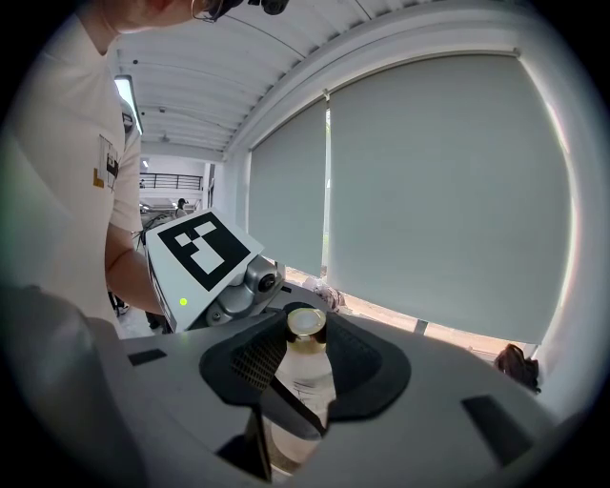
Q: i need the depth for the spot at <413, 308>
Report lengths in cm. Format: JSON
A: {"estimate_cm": 78.3}
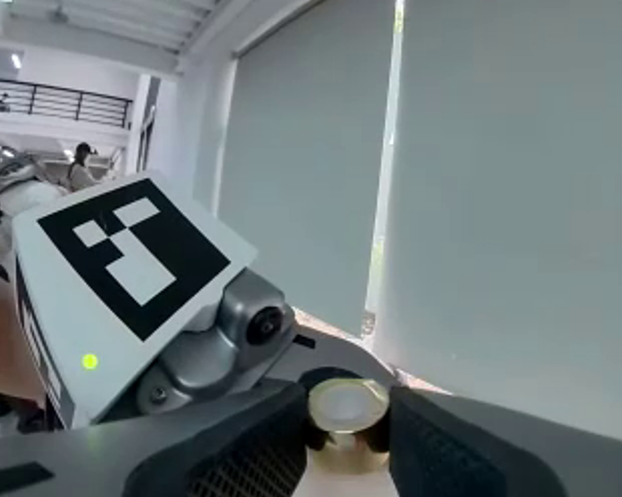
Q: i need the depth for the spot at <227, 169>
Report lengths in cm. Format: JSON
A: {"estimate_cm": 250.2}
